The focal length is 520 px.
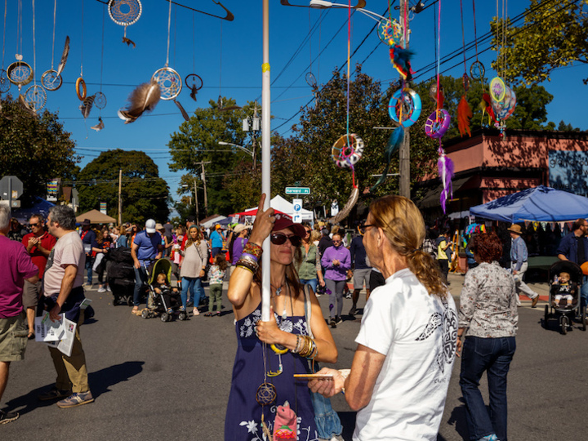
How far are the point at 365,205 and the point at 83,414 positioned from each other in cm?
2273

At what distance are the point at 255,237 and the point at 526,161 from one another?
21.0m

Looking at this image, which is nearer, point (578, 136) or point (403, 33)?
point (403, 33)

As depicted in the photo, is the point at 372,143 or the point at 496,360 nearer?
the point at 496,360

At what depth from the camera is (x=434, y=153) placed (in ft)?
76.8

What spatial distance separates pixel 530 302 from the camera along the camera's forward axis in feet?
45.3

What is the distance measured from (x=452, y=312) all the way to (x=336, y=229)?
27.6 ft

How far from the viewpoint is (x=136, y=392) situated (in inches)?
224

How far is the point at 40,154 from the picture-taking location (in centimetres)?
2522

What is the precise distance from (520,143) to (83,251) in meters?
19.7

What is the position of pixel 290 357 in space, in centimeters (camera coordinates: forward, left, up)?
(260, 2, -69)

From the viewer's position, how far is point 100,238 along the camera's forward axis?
15410 millimetres

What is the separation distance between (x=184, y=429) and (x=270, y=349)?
2.57 metres

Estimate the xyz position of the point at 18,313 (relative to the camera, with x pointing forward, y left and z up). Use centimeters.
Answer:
(484, 262, -88)

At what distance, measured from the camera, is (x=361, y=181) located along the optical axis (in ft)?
72.6

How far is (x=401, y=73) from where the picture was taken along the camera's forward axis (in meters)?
10.5

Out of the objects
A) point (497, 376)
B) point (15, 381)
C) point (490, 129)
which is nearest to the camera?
point (497, 376)

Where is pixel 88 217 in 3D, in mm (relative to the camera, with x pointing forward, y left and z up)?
(37944, 15254, 212)

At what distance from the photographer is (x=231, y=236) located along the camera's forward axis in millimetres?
18726

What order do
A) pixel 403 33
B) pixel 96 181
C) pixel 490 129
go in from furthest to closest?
1. pixel 96 181
2. pixel 490 129
3. pixel 403 33

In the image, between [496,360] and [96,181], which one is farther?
[96,181]

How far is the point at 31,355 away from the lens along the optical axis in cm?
749

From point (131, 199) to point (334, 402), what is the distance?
7293cm
